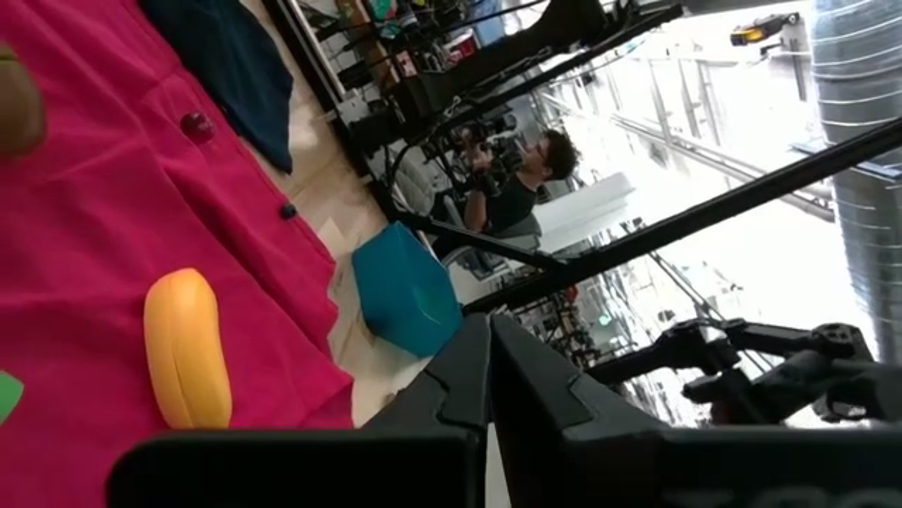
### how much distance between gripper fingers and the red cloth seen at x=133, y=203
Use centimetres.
Something like 24.9 centimetres.

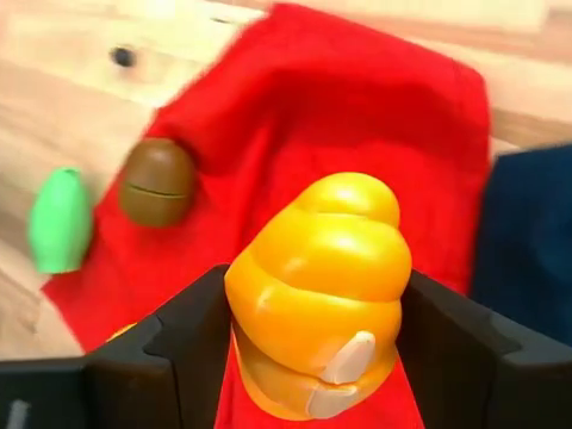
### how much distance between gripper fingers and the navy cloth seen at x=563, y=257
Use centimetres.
Something like 14.0 centimetres.

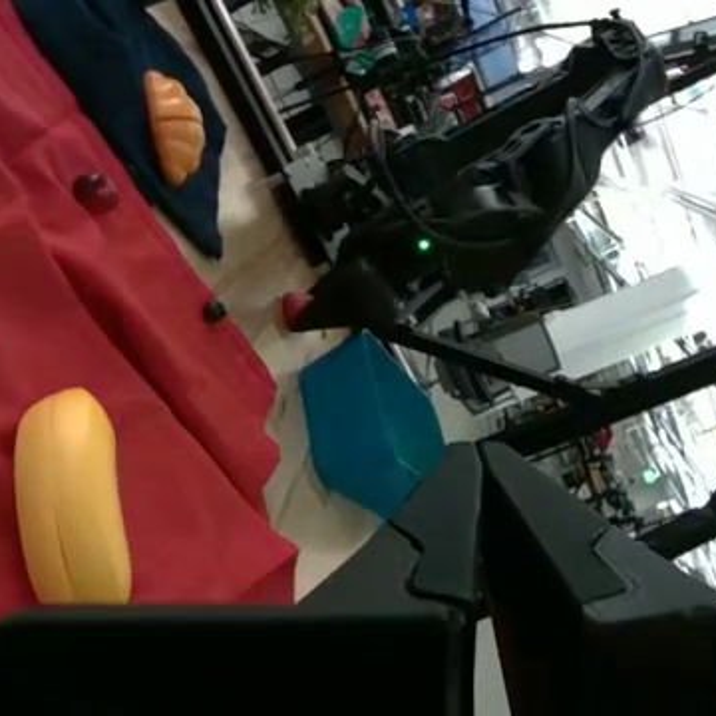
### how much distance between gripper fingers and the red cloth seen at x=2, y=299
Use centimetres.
Something like 24.4 centimetres.

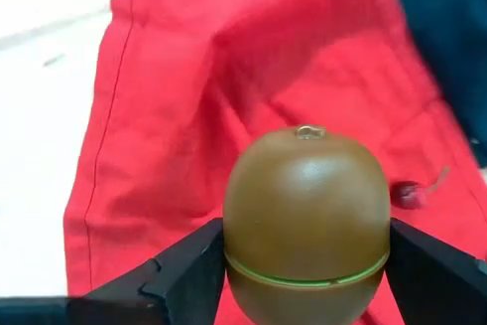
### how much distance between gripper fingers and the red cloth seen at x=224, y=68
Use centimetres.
Something like 11.9 centimetres.

